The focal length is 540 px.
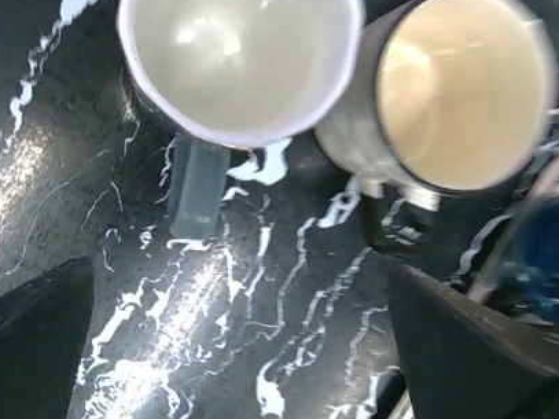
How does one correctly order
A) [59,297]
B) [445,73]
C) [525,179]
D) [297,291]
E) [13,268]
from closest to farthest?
1. [59,297]
2. [13,268]
3. [445,73]
4. [297,291]
5. [525,179]

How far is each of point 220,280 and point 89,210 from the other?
0.080 metres

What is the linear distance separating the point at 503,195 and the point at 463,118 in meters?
0.085

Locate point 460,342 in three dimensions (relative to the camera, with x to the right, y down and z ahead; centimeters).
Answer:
(3.4, 2.5, 10.3)

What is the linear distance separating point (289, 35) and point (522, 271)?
0.781ft

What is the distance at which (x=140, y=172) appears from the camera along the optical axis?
278 millimetres

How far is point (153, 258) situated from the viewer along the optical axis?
284mm

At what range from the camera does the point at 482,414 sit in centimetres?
9.4

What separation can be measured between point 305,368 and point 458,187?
0.146 metres

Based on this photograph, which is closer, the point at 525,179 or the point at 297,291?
the point at 297,291

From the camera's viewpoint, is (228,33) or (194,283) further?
(194,283)

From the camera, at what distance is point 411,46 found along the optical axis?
28.8 cm

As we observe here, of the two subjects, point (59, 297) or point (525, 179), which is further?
point (525, 179)

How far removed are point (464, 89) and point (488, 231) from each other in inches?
4.13

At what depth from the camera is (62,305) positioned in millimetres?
122

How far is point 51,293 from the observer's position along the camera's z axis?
11.5 cm

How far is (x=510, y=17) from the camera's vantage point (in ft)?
0.757

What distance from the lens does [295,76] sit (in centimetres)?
19.0

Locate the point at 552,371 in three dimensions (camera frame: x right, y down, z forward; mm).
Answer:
(39, 23, 79)

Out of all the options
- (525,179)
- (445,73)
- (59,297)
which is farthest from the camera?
(525,179)

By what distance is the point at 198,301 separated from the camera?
29.4 centimetres

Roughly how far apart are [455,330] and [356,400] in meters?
0.241

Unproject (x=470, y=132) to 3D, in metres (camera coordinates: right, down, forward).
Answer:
(0.095, -0.038, 0.272)
